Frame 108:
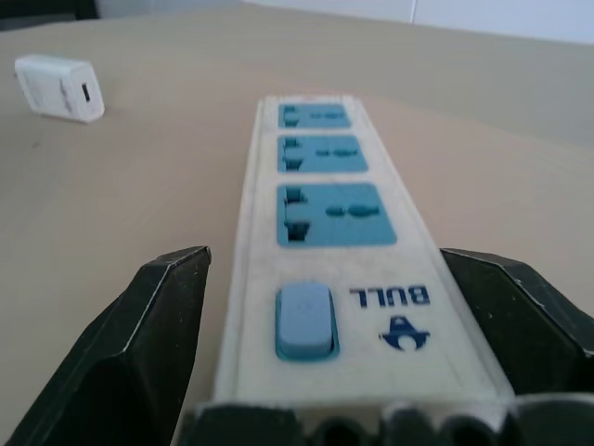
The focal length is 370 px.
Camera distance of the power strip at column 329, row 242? 9.7 centimeters or so.
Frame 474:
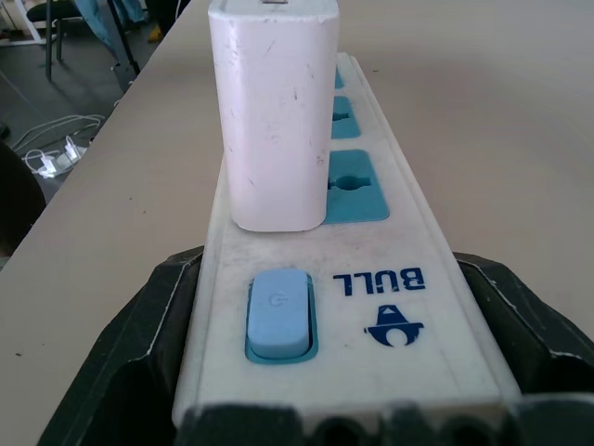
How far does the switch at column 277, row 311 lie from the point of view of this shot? Close to 6.7 centimeters.
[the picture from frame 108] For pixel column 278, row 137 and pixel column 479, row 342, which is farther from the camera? That would be pixel column 278, row 137.
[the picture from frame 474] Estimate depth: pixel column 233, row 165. It's about 7.8 centimeters away.
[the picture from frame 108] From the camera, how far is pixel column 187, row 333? The camera is 8.4 centimeters from pixel column 187, row 333.
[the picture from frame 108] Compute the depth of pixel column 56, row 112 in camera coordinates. Looks like 26.8 centimeters.
